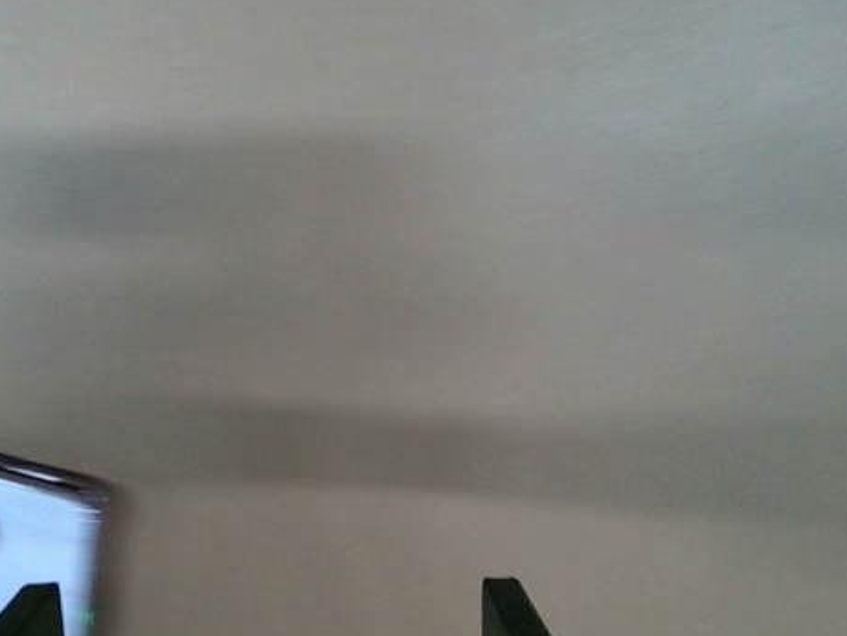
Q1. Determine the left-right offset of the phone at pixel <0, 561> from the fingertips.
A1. Left by 10.9 centimetres.

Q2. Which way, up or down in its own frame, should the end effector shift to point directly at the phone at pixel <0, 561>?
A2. Down.

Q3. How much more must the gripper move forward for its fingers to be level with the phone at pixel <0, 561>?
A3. 10.1 centimetres.

